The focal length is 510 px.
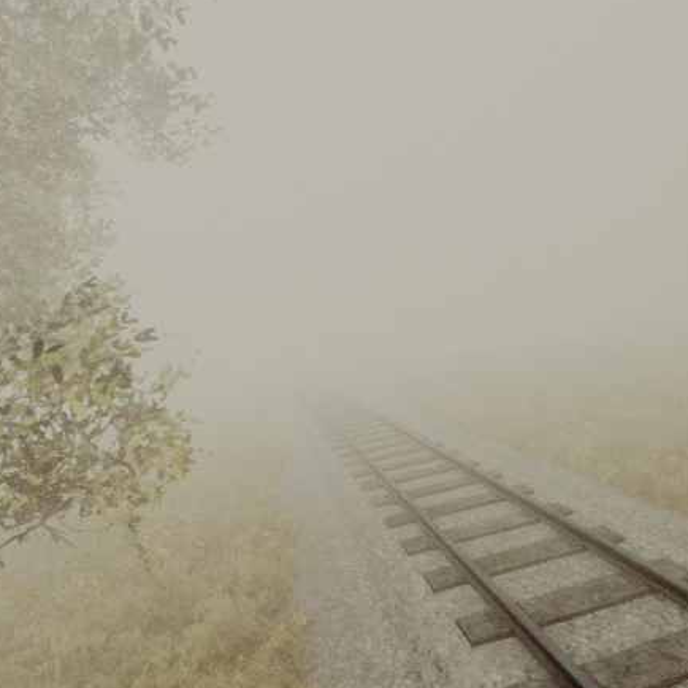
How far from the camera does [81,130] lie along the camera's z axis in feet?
26.4

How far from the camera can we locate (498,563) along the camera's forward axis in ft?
19.7

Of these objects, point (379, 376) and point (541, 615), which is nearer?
point (541, 615)

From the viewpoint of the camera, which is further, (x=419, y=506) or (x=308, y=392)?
(x=308, y=392)

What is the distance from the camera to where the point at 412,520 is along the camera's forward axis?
311 inches

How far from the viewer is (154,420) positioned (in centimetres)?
578

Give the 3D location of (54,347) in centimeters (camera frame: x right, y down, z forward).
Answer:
(-214, 4, 390)

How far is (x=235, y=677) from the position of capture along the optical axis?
18.5ft

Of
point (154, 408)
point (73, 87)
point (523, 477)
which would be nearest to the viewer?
point (154, 408)

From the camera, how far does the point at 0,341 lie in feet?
16.2

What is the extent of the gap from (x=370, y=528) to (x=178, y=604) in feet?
9.66

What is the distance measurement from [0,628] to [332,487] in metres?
5.93

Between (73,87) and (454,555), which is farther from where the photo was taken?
(73,87)

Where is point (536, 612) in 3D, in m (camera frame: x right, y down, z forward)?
(1.90, 2.65, 4.88)

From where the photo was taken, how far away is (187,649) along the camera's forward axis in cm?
647

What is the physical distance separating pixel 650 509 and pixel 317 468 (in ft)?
26.0

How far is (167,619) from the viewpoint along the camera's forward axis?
7120mm

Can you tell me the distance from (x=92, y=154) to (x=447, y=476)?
13.8m

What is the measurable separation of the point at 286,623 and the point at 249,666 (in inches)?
35.9

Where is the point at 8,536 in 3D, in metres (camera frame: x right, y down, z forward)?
(-7.73, 4.49, 12.15)

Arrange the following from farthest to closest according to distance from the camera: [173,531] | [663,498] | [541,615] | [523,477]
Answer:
[523,477] → [663,498] → [173,531] → [541,615]
